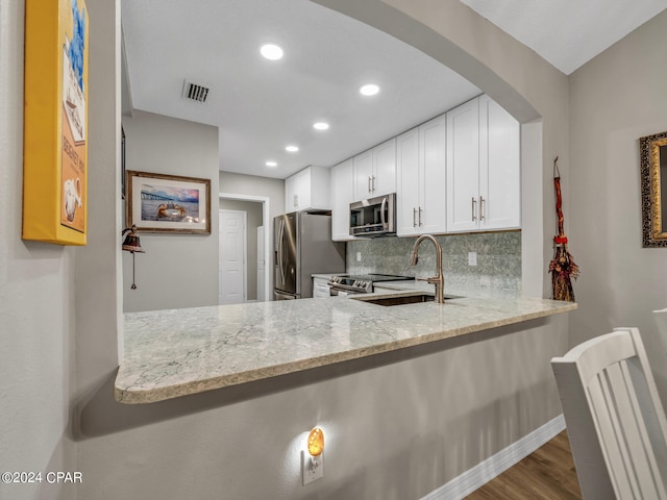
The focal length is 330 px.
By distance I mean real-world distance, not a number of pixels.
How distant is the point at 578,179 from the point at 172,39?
8.83ft

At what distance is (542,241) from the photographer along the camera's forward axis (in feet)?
6.66

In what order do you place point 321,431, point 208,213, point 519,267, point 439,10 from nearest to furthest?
point 321,431, point 439,10, point 519,267, point 208,213

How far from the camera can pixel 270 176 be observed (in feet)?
16.8

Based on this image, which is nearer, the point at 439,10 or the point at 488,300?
the point at 439,10

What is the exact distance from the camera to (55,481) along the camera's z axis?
2.15ft

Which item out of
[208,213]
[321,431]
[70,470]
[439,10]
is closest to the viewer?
[70,470]

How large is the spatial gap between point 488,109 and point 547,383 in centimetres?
193

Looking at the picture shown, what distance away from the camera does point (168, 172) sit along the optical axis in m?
2.95

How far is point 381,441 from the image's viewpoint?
1272 millimetres

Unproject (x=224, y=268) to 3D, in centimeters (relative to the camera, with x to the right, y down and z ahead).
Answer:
(-218, 37, 653)

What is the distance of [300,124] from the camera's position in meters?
3.07

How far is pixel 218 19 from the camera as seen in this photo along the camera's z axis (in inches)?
67.2

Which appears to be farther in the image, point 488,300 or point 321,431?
point 488,300

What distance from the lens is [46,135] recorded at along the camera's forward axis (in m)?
0.49

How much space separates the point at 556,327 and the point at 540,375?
34cm

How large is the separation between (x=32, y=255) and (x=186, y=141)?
2.85 metres

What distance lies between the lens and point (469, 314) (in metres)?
1.54

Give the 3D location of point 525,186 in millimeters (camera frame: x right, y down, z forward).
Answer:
(1252, -410, 2121)

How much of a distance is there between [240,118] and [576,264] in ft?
9.52

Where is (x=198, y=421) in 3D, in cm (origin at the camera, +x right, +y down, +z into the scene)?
(-38, 48, 92)

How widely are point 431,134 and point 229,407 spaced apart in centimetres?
275

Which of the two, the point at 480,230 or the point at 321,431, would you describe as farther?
the point at 480,230
